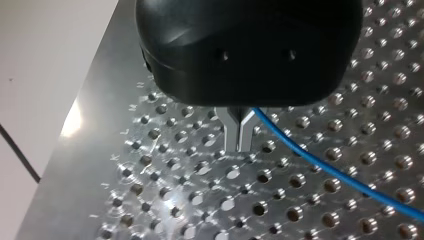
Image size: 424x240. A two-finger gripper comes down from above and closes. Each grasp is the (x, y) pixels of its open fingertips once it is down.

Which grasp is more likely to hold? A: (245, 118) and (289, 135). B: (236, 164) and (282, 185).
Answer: A

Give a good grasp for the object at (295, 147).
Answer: [[258, 95], [288, 160]]

